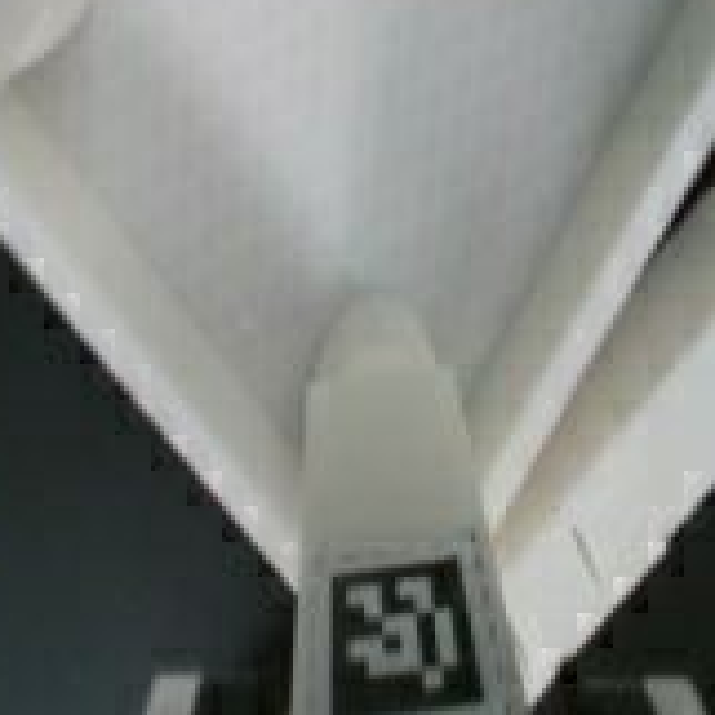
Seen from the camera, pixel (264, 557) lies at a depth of 19.3 centimeters.
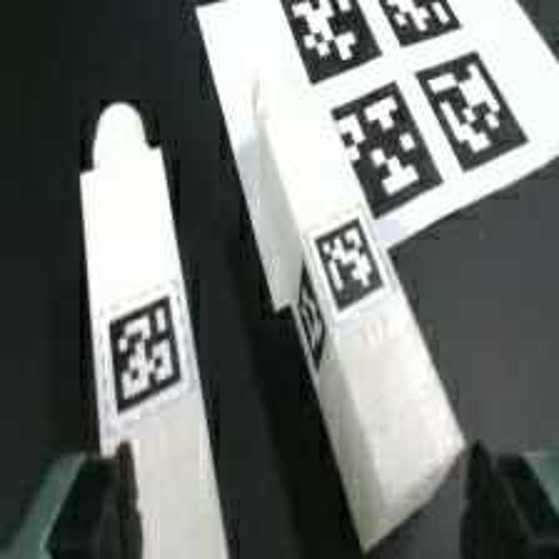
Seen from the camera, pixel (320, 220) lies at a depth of 15.5 centimeters.
